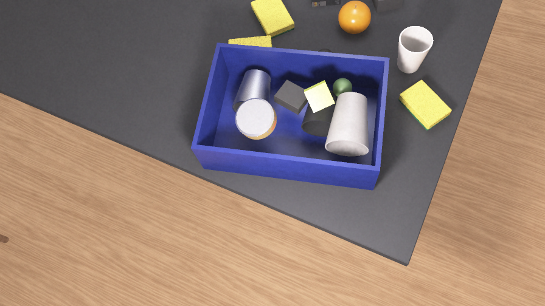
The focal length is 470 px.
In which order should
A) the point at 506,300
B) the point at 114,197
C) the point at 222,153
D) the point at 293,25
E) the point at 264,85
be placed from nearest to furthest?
1. the point at 222,153
2. the point at 264,85
3. the point at 293,25
4. the point at 506,300
5. the point at 114,197

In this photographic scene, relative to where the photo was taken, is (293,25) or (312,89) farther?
(293,25)

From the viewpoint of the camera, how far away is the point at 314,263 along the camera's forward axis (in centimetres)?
187.9

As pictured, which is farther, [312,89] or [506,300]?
[506,300]

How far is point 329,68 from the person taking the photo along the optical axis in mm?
1061

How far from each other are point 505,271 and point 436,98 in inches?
42.55

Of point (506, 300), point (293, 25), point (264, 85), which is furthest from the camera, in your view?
point (506, 300)

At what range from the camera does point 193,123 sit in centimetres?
111.7

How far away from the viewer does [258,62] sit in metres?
1.083

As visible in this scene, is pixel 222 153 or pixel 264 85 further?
pixel 264 85

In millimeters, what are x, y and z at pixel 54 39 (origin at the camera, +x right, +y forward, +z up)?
(-580, 1251, 302)

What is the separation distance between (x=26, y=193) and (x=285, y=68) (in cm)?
156.9

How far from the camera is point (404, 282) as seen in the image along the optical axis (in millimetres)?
1821

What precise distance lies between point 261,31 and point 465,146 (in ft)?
3.966

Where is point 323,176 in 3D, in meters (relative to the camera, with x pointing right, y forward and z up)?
(0.106, 0.985, -0.049)

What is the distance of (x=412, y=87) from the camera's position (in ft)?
3.519

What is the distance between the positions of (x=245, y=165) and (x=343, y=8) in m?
0.456

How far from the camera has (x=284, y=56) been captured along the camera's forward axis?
3.429 feet

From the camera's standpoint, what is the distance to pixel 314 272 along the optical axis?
1864 mm

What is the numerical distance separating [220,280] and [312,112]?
1.098m

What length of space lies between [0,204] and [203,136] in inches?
61.04

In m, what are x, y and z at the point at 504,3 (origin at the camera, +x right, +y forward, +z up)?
(1.121, 2.273, 0.722)

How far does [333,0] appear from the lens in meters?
1.199
